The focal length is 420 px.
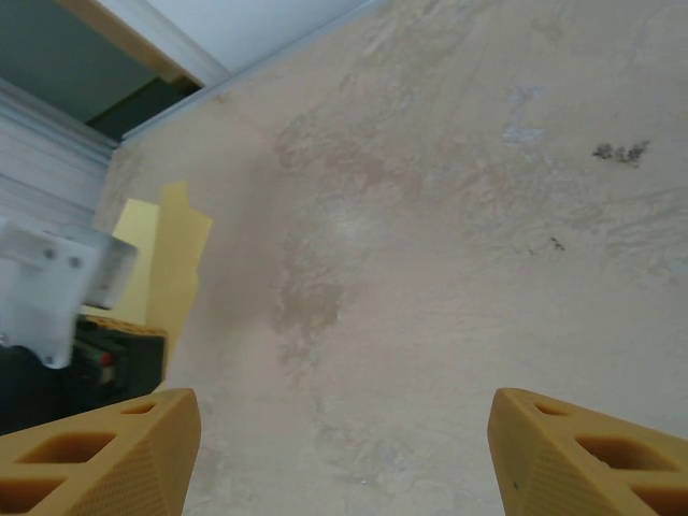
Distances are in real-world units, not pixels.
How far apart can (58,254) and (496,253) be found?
28.1 centimetres

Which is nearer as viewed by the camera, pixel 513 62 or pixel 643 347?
pixel 643 347

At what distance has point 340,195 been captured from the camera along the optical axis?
422 millimetres

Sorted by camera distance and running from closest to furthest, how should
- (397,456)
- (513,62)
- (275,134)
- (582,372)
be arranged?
(582,372), (397,456), (513,62), (275,134)

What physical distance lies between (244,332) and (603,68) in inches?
15.20

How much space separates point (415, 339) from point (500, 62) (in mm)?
247

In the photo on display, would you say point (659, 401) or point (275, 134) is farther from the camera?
point (275, 134)

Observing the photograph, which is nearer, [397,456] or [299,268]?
[397,456]

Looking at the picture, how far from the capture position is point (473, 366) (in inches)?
11.56

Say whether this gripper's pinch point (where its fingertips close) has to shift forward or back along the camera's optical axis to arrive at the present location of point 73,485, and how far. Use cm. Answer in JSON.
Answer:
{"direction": "back", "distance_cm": 3.7}

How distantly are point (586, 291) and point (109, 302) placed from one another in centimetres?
29.5

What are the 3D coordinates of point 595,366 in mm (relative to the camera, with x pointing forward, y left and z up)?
(252, -152, -66)

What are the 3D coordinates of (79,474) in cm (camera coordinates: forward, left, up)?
(5.9, 3.7, -3.1)

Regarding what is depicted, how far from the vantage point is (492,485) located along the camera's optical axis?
10.34 inches

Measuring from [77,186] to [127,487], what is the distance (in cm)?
87.3

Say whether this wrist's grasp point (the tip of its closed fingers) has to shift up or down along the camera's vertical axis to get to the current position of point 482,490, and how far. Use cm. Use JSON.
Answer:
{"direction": "down", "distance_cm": 11.5}

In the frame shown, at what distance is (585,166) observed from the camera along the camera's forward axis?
294 millimetres

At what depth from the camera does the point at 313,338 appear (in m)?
0.382

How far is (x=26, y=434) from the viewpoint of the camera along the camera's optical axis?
0.070 metres

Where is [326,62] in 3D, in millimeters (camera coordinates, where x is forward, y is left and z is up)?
(508, 18, 232)

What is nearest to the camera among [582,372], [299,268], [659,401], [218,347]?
[659,401]

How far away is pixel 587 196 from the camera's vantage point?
0.287 meters

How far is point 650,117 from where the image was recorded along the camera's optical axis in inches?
11.02

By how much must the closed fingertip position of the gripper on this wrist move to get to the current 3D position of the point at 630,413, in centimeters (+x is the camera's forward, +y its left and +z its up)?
(14.1, -16.1, -5.5)

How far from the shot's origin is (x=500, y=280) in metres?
0.303

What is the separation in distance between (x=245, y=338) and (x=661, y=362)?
341mm

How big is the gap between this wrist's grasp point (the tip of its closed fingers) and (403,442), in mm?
237
